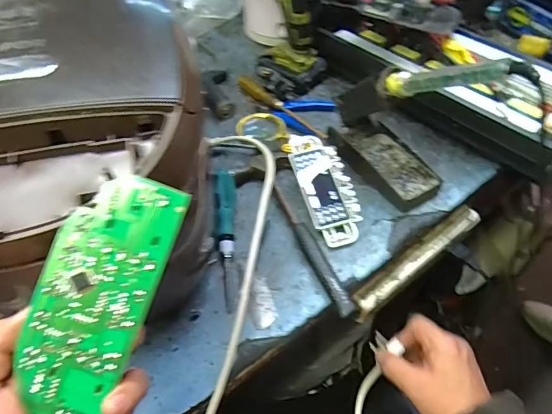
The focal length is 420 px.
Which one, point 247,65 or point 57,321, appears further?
point 247,65

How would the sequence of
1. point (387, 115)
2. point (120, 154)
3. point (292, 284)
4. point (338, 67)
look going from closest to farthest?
point (120, 154) < point (292, 284) < point (387, 115) < point (338, 67)

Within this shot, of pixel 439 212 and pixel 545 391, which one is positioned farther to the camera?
pixel 545 391

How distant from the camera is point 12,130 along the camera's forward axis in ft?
0.911

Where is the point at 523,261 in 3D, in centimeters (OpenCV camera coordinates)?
(73.4, 16.3, 124.5)

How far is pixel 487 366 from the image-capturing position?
4.011 feet

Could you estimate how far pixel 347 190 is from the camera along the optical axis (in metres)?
0.524

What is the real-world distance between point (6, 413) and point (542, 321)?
4.719 feet

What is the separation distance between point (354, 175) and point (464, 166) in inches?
6.28

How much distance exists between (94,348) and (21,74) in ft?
0.633

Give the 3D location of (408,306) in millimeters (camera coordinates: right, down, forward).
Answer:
(423, 318, 1338)

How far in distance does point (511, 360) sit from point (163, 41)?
1326 millimetres

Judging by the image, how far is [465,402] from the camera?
1.364ft

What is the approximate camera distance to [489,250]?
4.337ft

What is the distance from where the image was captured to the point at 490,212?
133.6cm

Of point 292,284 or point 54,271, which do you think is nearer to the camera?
point 54,271

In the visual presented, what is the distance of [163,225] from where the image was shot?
0.250m

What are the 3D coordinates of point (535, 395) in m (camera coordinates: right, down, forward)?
(0.754, 0.548, 1.216)

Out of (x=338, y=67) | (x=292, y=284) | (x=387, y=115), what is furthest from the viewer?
(x=338, y=67)

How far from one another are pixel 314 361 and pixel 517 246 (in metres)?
0.768

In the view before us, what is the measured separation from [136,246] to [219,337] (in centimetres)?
21.5

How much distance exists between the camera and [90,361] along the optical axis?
0.246 m

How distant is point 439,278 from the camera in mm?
1307
